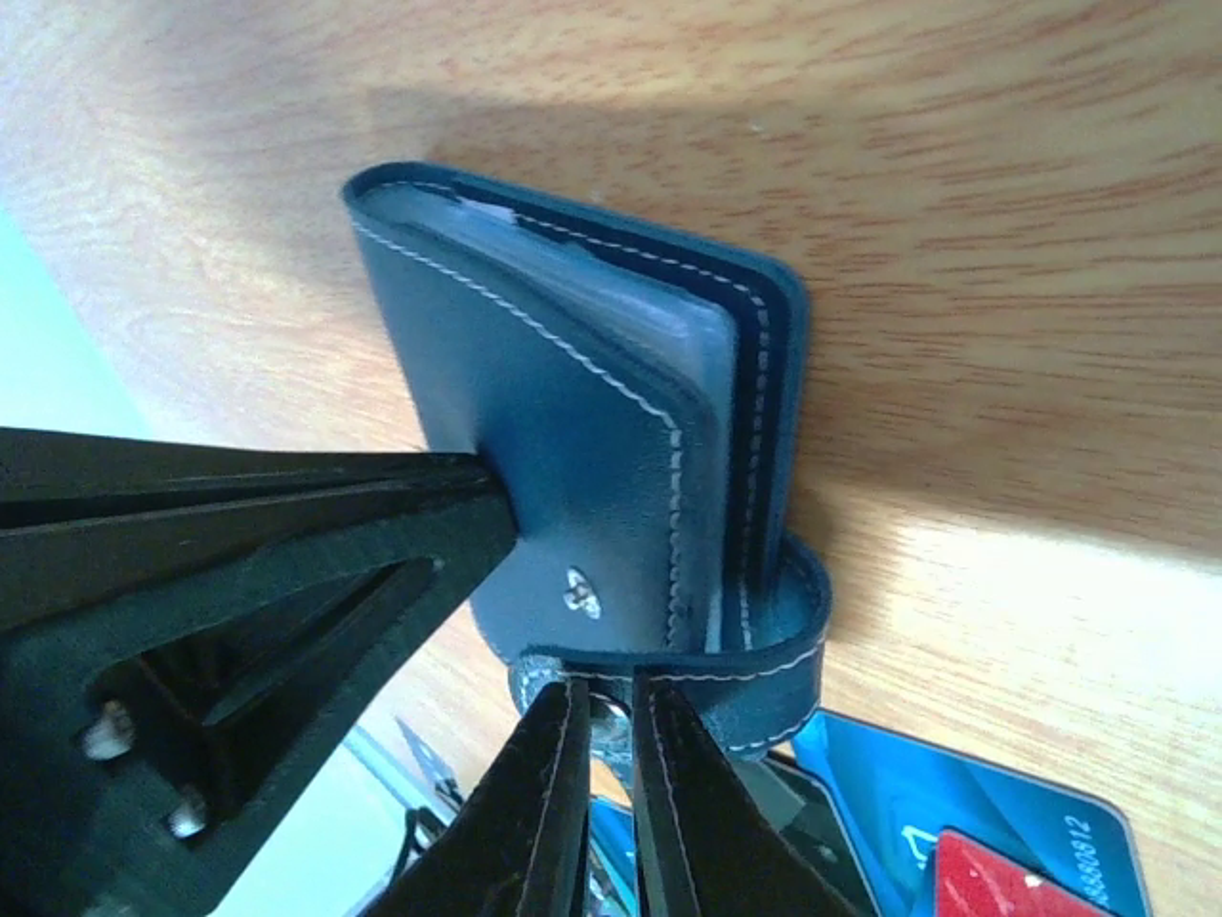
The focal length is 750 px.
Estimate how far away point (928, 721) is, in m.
0.106
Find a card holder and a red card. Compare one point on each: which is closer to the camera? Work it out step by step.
Card holder: pixel (613, 354), depth ≈ 8.5 cm
Red card: pixel (982, 883), depth ≈ 11.4 cm
Compare the depths: 8.5 < 11.4
Closer: card holder
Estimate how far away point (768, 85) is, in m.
0.071
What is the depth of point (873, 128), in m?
0.067
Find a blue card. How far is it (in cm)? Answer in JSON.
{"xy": [898, 788], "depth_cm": 11.8}
